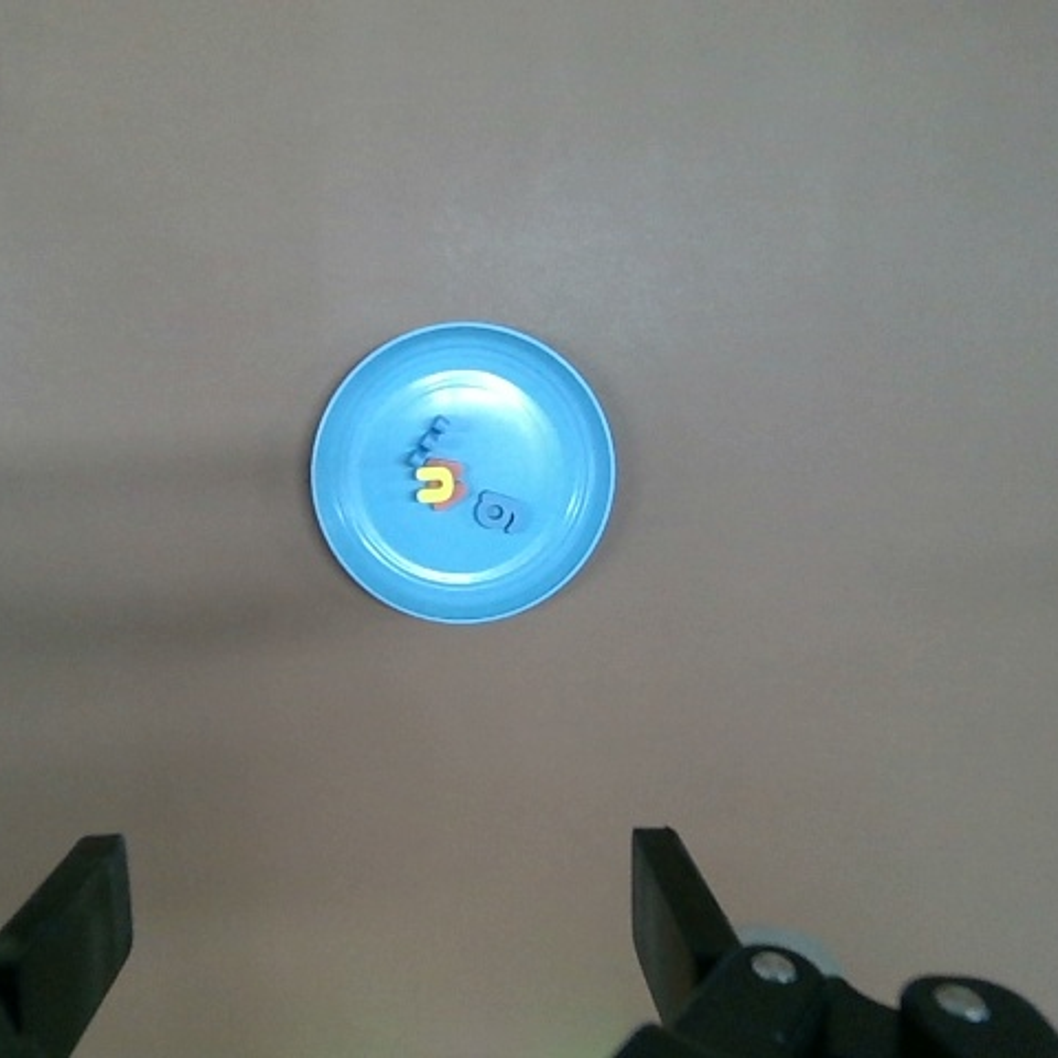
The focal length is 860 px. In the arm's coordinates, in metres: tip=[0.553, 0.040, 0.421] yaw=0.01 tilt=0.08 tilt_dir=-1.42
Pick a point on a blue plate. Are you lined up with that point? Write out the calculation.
Blue plate: pixel (461, 452)
Where the gripper would land: (409, 500)
Gap right in the picture ≈ 0.035 m
Gap up in the picture ≈ 0.032 m
Picture right, in the arm's axes = (cos(yaw), sin(yaw)) = (cos(0.01), sin(0.01)) = (1.000, 0.010)
Picture up, in the arm's axes = (-sin(yaw), cos(yaw)) = (-0.010, 1.000)
Move = gap right * picture right + gap up * picture up = 0.035 * (1.000, 0.010) + 0.032 * (-0.010, 1.000) = (0.035, 0.032) m
New position = tip + move = (0.553, 0.040) + (0.035, 0.032) = (0.588, 0.072) m
Distance to move = sqrt(0.035^2 + 0.032^2) = 0.047 m
Lined up (within 0.02 m)? 0.047 >= 0.02, so no
